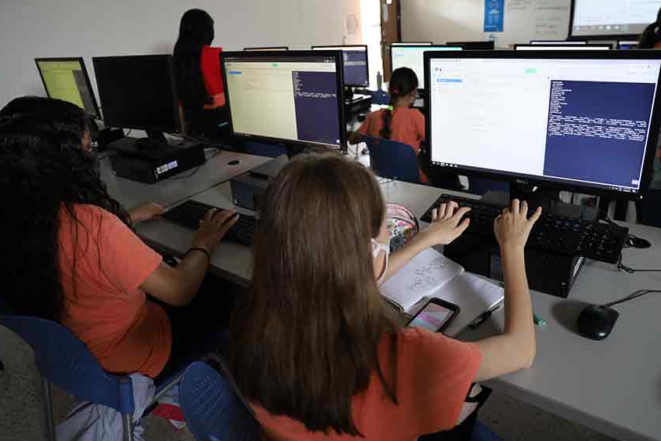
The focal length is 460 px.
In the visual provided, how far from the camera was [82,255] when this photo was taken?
1.07 m

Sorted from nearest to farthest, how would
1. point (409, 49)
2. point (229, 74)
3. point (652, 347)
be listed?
point (652, 347)
point (229, 74)
point (409, 49)

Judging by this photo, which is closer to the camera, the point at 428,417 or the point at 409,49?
the point at 428,417

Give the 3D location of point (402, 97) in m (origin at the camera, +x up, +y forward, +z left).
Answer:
(0.73, 2.72, -0.43)

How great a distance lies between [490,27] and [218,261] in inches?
222

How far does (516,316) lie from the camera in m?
0.85

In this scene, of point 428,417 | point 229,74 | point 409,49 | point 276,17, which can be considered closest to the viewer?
point 428,417

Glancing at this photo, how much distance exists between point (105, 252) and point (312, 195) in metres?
0.63

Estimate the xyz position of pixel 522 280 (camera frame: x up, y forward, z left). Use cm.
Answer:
(-12, 90, -38)

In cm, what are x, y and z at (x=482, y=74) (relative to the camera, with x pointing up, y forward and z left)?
(36, 114, -38)

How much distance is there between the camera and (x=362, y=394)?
2.29 ft

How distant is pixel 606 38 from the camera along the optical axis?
4.88 metres

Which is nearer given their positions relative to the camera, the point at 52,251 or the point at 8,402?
the point at 52,251

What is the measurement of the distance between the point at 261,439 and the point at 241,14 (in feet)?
14.9

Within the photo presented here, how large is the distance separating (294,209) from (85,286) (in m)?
0.73

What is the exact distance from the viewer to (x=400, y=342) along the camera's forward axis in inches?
28.1

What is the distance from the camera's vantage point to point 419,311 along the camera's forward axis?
97cm

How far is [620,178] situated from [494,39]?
17.8ft

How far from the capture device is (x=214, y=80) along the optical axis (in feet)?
10.0

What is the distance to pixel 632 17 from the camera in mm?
4730

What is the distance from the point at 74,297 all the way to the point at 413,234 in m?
0.88

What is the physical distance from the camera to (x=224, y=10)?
14.4 ft
